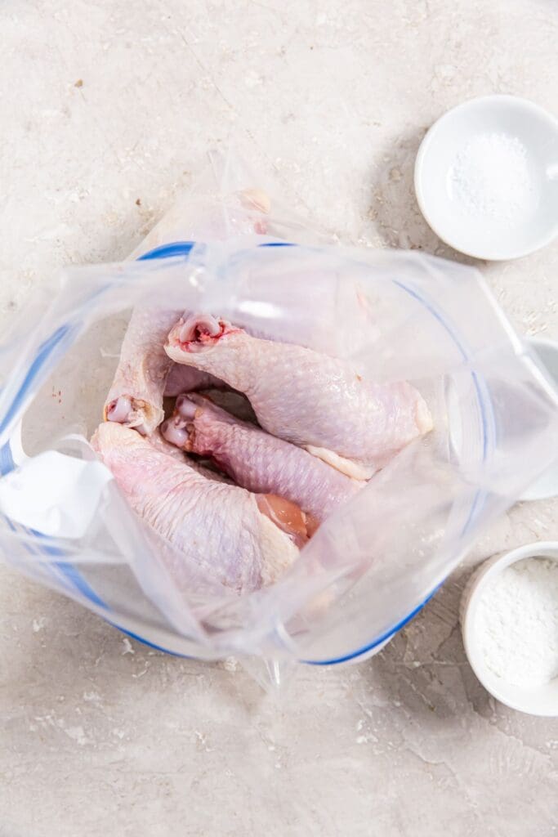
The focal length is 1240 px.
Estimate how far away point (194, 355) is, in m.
0.56
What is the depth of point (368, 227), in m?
0.62
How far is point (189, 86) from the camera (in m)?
0.63
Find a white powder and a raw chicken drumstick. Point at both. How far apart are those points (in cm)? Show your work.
White powder: at (493, 177), depth ≈ 62.1 cm
Raw chicken drumstick: at (305, 395), depth ≈ 56.0 cm
Difference across the image ≈ 14.6 cm
Depth difference = 62.1 − 56.0 = 6.1 cm
Distance = √(difference across the image² + depth difference²) = √(14.6² + 6.1²) = 15.8 cm
